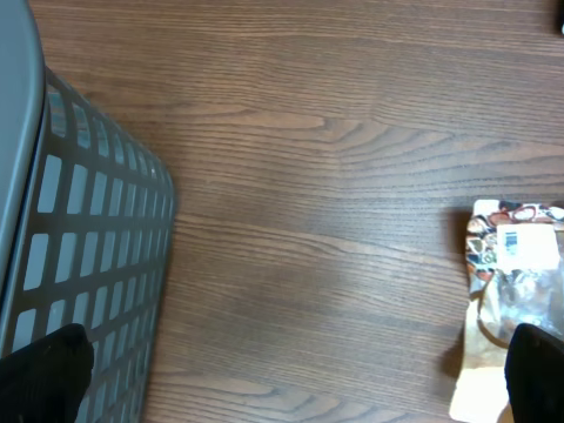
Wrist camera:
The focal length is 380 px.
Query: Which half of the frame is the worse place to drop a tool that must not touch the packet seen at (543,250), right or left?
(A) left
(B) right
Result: B
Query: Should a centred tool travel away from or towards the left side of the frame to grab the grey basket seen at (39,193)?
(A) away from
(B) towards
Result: B
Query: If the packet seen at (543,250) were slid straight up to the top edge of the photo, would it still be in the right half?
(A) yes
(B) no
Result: A
